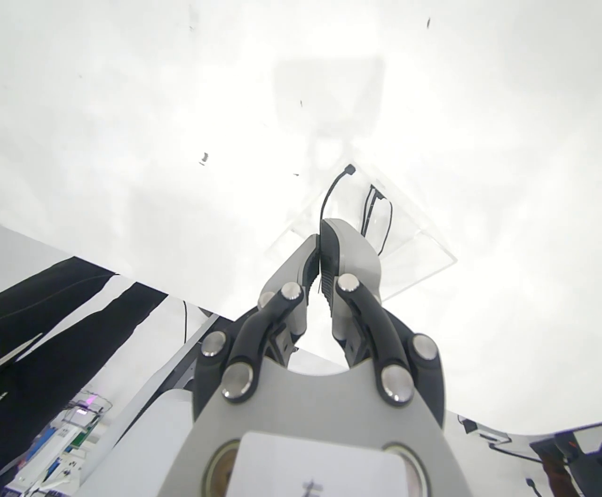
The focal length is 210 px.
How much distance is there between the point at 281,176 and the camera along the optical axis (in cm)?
16.6

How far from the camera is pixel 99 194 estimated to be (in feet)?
0.69

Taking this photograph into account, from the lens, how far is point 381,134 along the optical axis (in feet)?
0.45

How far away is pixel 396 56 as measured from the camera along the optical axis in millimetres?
116

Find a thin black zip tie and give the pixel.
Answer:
(330, 193)

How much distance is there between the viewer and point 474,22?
0.341 ft

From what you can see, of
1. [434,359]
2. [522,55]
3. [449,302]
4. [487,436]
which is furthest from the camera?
[487,436]

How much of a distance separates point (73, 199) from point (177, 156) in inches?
5.97

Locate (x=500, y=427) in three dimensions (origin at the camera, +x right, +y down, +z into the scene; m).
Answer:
(0.259, 0.278, 0.298)

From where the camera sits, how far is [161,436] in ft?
1.09

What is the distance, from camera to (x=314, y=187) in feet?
0.54

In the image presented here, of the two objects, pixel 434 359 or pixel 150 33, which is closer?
pixel 434 359

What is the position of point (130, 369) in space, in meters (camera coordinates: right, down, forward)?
(-1.889, 1.371, 2.105)

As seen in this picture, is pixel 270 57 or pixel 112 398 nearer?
pixel 270 57

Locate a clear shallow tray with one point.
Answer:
(418, 244)

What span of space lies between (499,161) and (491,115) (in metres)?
0.03

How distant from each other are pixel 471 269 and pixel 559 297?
75 mm

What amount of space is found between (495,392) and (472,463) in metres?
2.69

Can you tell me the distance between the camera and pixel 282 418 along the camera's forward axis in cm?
5.2
